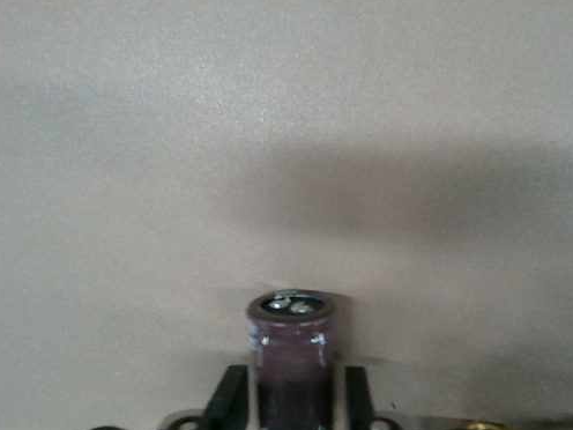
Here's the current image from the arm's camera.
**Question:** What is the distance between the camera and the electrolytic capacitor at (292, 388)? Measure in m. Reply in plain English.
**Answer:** Looking through the camera, the electrolytic capacitor at (292, 388) is about 0.138 m away.

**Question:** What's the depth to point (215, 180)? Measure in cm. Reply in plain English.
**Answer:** Point (215, 180) has a depth from the camera of 16.1 cm.

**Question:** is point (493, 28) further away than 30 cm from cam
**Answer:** no

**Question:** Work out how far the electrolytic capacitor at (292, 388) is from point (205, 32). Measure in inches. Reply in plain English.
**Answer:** The 3D distance between the electrolytic capacitor at (292, 388) and point (205, 32) comes to 4.7 in.

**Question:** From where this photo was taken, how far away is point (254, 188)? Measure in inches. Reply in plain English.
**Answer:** The z-distance from the camera to point (254, 188) is 6.2 in.

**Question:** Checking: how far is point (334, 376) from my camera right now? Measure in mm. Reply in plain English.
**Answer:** Looking through the camera, point (334, 376) is about 149 mm away.

